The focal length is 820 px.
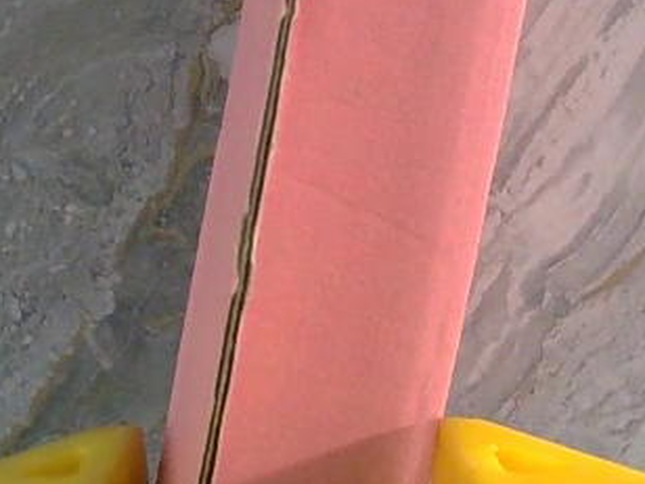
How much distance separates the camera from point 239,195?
0.08 m

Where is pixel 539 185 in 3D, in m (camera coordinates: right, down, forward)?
(0.055, -0.015, 0.214)

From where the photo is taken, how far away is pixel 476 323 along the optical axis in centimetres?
21.9

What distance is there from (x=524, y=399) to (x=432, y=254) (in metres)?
0.15

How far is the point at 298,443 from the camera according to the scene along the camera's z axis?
80 millimetres

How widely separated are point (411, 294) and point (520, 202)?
141 millimetres

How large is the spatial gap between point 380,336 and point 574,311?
14.8 cm

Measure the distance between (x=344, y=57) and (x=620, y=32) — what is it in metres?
0.15

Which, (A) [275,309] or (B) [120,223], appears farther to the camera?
(B) [120,223]

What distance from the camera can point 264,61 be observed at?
80 mm

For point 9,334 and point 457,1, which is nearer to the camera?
point 457,1

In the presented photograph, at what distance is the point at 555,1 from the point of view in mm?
209

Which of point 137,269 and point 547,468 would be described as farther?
point 137,269

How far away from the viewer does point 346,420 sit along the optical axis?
8.1cm

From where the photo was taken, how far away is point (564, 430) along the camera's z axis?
21.9 cm

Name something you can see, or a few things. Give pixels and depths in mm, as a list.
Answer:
- box [369,139]: 79 mm

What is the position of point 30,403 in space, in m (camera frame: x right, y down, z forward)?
(-0.082, 0.045, 0.231)

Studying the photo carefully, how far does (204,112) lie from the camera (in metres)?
0.22
